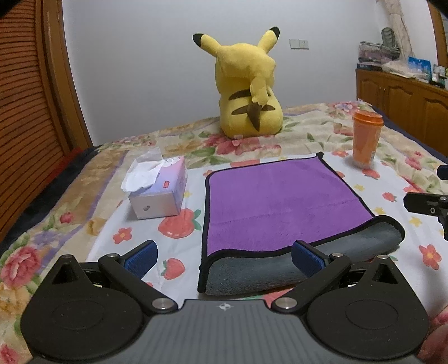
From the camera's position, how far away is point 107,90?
4.574 feet

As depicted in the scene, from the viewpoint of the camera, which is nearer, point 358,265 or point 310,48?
point 358,265

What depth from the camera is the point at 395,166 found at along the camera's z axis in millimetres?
439

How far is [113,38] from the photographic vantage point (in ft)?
3.739

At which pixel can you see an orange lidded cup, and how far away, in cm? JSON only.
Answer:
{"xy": [366, 138], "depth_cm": 38.4}

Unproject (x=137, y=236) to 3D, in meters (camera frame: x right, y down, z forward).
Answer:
(-0.159, 0.075, 0.341)

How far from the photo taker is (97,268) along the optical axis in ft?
0.277

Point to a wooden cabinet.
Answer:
(403, 95)

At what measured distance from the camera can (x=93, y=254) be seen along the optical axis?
11.97 inches

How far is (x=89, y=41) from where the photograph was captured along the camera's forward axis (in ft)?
3.617

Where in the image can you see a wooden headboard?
(25, 112)

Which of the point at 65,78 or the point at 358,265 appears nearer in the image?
the point at 358,265

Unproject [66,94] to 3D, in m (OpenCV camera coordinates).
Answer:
(-1.321, -0.822, 1.184)

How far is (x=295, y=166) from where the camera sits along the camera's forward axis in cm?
46.2

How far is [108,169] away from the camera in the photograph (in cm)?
62.1

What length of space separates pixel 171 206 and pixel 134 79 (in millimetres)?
1539

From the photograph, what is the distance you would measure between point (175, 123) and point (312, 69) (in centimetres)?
128.2

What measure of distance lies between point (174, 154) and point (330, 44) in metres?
1.697

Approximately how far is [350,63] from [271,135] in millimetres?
1542

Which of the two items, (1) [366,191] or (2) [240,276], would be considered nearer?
(2) [240,276]

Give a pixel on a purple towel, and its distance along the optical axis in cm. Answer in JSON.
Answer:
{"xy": [277, 198], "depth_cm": 37.3}

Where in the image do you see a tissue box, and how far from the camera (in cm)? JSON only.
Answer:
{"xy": [158, 190], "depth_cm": 35.1}

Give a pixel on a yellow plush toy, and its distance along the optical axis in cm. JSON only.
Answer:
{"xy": [249, 86], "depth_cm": 63.0}
